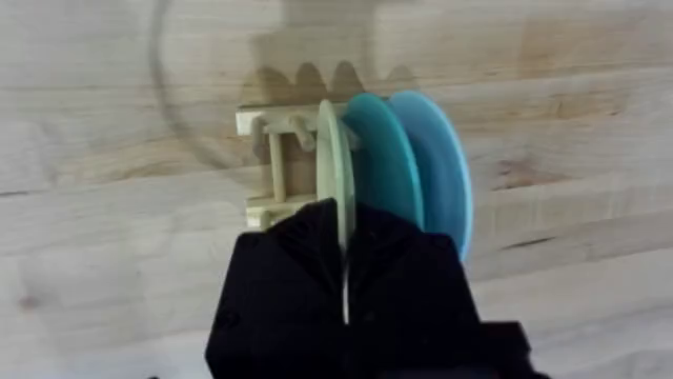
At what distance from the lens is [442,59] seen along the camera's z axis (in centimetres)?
27.6

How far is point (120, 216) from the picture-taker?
27.0 cm

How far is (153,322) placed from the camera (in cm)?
30.4

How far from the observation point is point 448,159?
0.20m

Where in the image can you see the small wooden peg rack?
[278,168]

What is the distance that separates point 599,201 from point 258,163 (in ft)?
1.01

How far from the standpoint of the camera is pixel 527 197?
335 mm

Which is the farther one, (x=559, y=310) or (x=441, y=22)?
(x=559, y=310)

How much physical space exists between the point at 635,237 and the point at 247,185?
1.235 feet

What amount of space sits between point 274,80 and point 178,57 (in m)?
0.06

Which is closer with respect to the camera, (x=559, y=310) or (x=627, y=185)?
(x=627, y=185)

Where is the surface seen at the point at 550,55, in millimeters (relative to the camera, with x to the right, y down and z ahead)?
(159, -98, 292)

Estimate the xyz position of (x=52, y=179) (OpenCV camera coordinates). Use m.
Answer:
(-0.190, -0.003, 0.252)

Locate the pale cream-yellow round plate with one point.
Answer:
(334, 153)

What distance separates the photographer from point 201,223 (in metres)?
0.28

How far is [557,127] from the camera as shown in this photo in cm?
31.6

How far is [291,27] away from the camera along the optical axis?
0.25 meters

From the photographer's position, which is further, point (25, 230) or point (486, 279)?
point (486, 279)

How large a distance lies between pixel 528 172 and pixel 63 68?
344 millimetres
